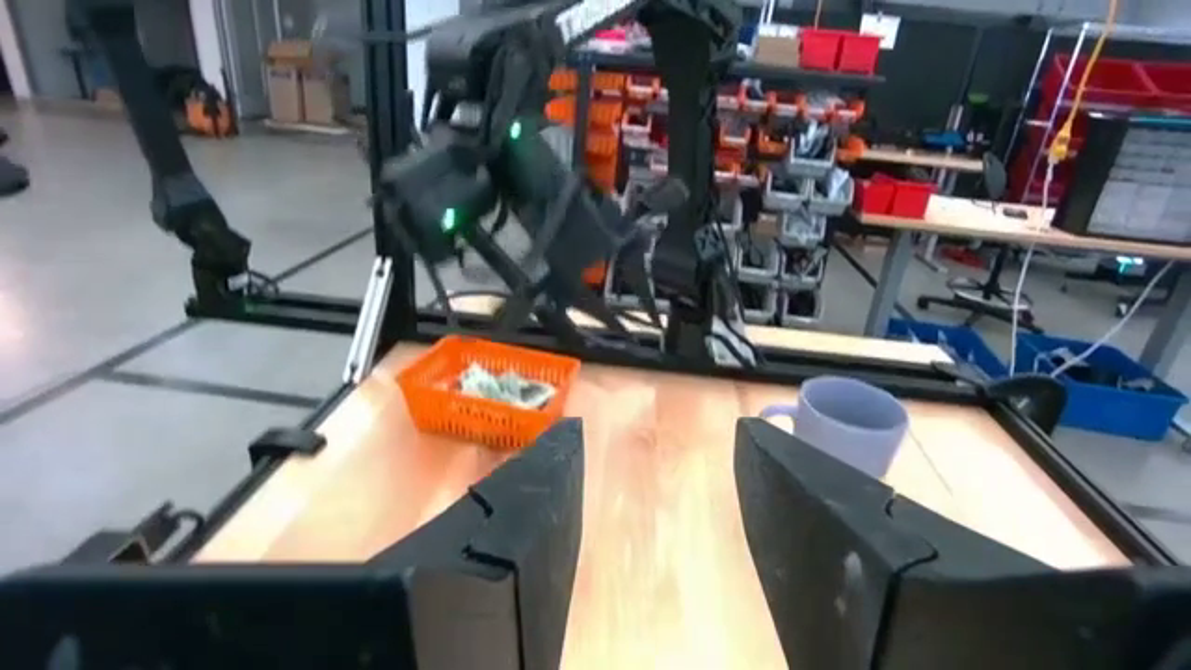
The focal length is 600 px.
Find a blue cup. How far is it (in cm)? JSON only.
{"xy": [842, 428], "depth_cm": 46.9}
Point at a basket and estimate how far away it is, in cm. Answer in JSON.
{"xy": [477, 419], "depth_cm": 55.5}
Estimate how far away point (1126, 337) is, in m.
2.843
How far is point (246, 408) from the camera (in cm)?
205.5
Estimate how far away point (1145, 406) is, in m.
2.281
